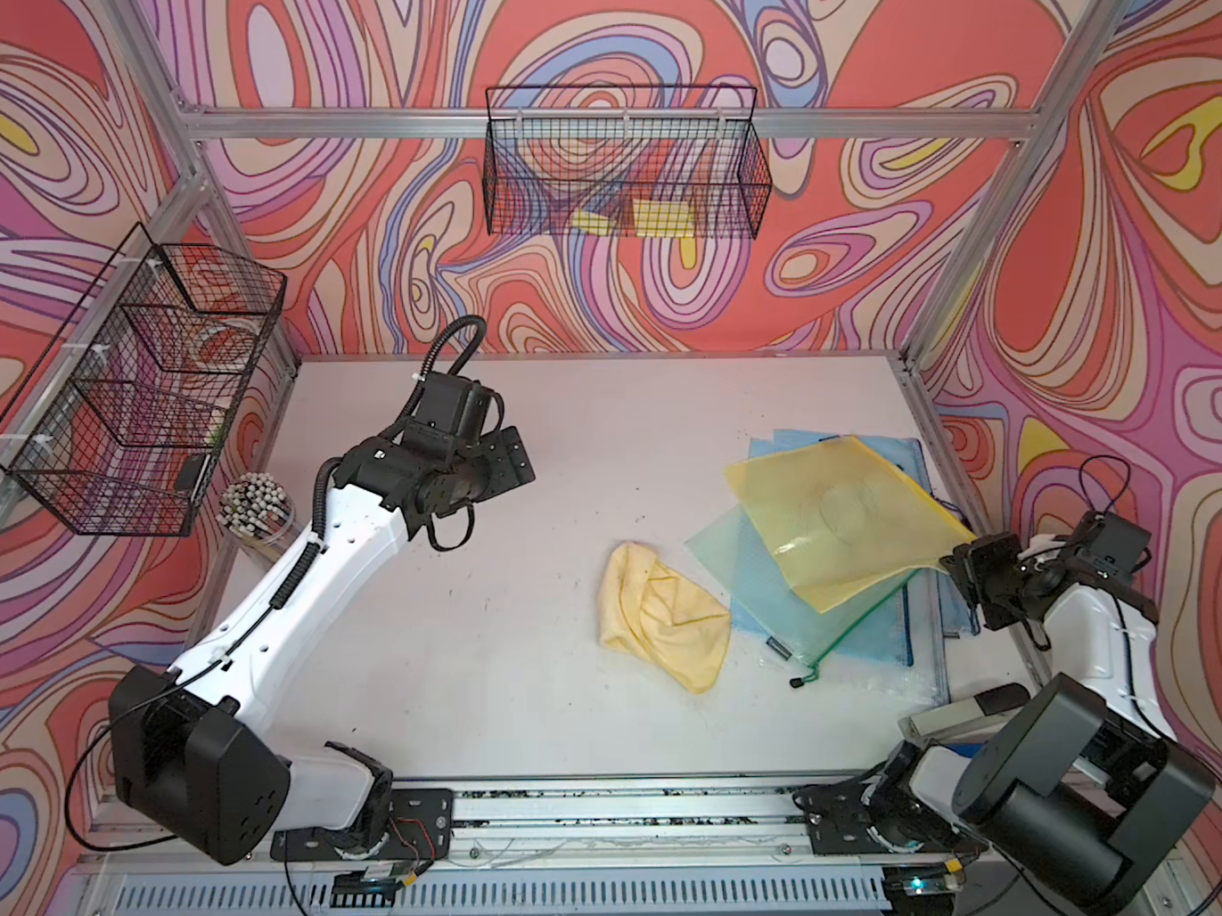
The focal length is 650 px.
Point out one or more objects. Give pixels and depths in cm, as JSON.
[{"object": "grey stapler", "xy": [981, 710], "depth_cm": 78.6}]
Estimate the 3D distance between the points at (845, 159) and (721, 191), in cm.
18.5
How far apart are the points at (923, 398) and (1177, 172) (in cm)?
56.4
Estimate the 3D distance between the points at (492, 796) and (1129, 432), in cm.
87.9
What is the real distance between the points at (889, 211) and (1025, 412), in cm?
37.0
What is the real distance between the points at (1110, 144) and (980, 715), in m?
0.721
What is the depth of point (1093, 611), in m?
0.540
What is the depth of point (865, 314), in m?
1.208
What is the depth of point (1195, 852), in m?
0.716
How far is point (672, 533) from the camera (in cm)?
99.6
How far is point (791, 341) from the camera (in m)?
1.258
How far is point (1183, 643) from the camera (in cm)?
72.0
